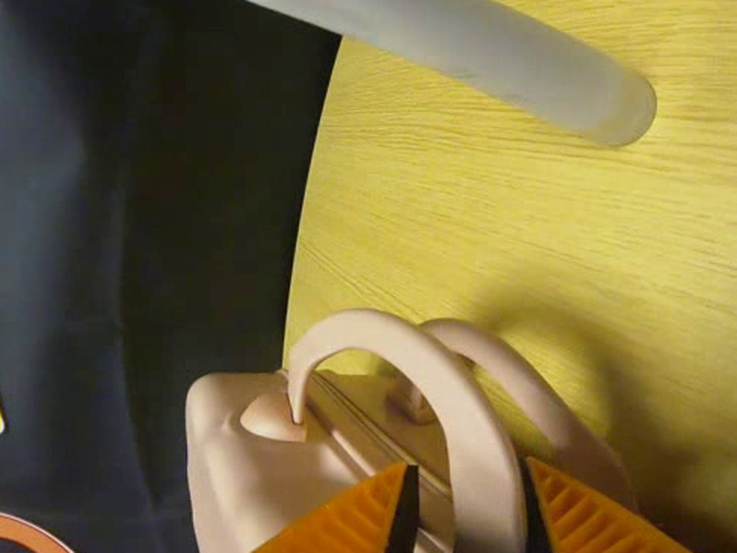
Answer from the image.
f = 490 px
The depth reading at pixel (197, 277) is 15.9 in.
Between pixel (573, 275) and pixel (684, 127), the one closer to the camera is pixel (684, 127).
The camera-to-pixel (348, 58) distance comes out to 15.2 in.
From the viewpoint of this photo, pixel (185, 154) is 14.6 in away.
